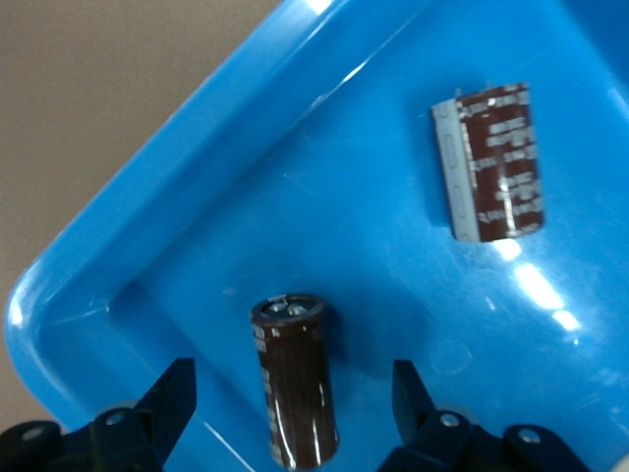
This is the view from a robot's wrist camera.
(1) Find the distance between pixel (309, 48) and the camera. Measure in m. Format: JSON
Solution: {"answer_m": 0.111}
(2) Along the viewing direction, how far away is pixel (458, 169) in m? Format: JSON
Solution: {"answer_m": 0.119}
(3) Say the depth of pixel (328, 292). Measure in m. Format: JSON
Solution: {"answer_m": 0.157}
(4) More than 0.075 meters between the camera and pixel (496, 288)? Format: JSON
Solution: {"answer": true}
(5) i need the depth for pixel (522, 319)
Measure in m. Format: JSON
Solution: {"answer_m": 0.151}
